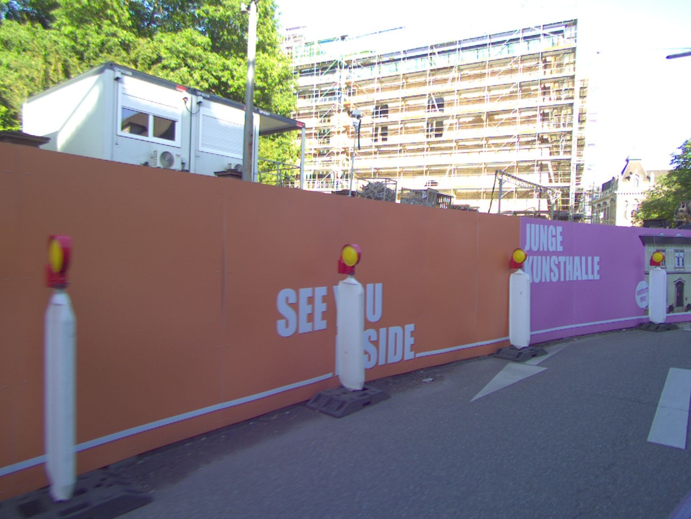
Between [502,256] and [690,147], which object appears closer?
[502,256]

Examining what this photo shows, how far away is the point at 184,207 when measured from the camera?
11.6ft

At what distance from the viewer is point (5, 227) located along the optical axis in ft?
8.50

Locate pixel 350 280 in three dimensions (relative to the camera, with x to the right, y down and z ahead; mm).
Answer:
(52, 209, 4934)

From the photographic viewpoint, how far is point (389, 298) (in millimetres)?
5432

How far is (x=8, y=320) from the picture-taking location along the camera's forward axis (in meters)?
2.63

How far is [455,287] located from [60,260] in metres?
4.68

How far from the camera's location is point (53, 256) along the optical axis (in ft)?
9.15

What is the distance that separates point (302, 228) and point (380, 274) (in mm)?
1282

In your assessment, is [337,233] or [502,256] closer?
[337,233]

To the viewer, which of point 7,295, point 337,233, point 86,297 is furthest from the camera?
point 337,233

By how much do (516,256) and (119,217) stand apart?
568 centimetres

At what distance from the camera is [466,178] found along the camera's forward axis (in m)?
41.0

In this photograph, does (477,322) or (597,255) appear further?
(597,255)

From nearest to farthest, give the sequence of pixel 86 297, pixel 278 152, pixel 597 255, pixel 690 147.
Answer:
pixel 86 297 → pixel 597 255 → pixel 278 152 → pixel 690 147

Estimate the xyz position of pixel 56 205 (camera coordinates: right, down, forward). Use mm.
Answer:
(-1750, -314, 2801)

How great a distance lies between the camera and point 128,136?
12205 mm

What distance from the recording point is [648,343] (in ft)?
25.9

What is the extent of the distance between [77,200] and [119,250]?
1.34 ft

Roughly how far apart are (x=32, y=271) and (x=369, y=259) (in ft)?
10.7

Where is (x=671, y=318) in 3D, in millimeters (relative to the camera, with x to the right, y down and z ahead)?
(6899, 1192, 10194)

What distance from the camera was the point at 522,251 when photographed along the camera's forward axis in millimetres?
7009

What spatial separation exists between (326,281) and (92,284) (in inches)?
88.5
